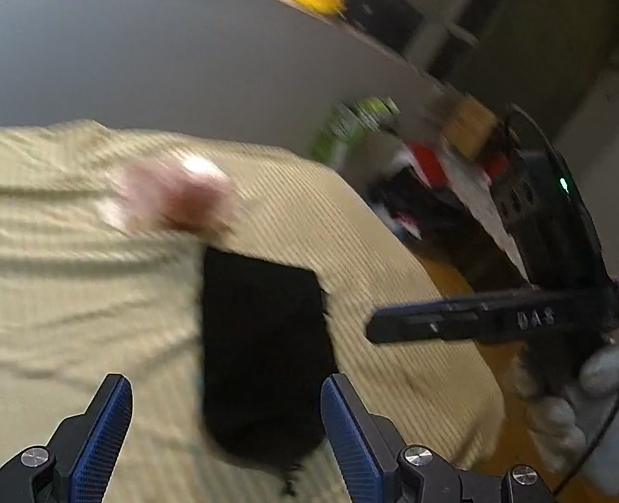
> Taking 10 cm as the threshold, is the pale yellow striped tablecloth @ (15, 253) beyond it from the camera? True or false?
True
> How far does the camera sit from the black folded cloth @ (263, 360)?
It's about 27.3 cm away.
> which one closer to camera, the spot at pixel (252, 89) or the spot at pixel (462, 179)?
The spot at pixel (252, 89) is closer.
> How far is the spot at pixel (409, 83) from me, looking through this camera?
Around 104.5 cm.
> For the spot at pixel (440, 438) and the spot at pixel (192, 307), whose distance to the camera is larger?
The farther one is the spot at pixel (440, 438).
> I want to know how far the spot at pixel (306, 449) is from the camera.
Approximately 24.1 cm.
